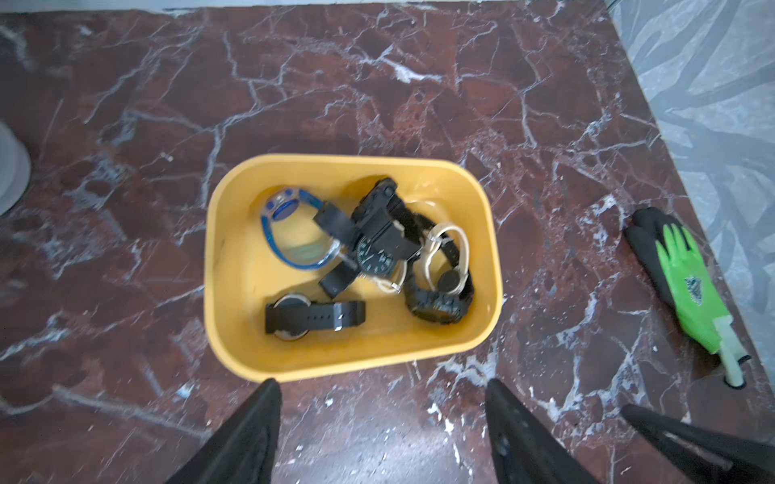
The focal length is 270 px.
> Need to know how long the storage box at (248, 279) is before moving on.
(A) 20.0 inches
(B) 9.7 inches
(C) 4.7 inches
B
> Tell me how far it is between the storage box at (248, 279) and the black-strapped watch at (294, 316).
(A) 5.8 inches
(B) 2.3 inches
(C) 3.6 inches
B
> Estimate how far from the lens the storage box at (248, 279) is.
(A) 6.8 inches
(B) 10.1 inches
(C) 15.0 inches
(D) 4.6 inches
B
